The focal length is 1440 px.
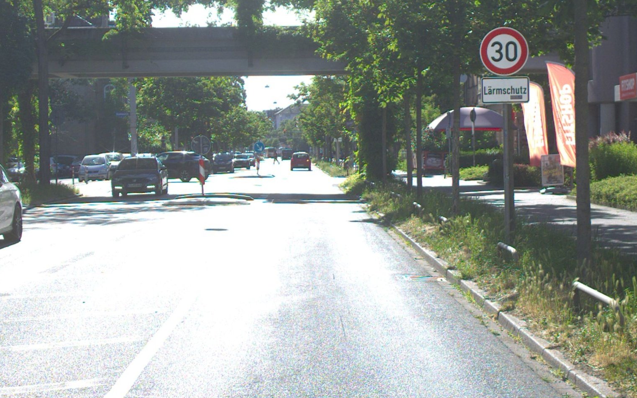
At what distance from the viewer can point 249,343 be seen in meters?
11.9

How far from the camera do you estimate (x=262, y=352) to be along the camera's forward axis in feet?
37.2

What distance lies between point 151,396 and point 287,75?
5079 cm

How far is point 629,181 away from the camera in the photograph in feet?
109

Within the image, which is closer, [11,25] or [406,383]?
[406,383]

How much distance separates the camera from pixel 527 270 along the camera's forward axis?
50.8ft

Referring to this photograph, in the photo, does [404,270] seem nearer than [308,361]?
No

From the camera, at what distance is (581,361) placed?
35.3 ft

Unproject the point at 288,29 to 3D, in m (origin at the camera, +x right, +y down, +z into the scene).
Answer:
(-1.14, -6.41, 54.78)

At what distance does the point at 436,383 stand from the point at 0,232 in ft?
45.2

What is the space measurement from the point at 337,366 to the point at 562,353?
184cm

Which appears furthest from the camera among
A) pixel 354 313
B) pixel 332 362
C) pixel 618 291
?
pixel 354 313

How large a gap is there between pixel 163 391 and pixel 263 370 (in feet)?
4.33

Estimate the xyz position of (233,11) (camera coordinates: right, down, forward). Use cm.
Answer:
(-352, -774, 5989)

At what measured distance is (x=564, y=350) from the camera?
11357 mm

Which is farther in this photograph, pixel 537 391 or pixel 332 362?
pixel 332 362

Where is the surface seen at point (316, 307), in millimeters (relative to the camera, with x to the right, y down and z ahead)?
(-23, 1108, 14913)

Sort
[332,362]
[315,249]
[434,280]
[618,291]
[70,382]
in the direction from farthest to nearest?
[315,249] > [434,280] > [618,291] > [332,362] > [70,382]

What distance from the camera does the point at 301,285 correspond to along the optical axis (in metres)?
17.1

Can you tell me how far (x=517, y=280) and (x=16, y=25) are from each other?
31.8 meters

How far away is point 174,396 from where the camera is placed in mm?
9232

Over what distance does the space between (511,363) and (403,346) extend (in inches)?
44.8

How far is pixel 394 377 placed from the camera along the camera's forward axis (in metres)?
10.3
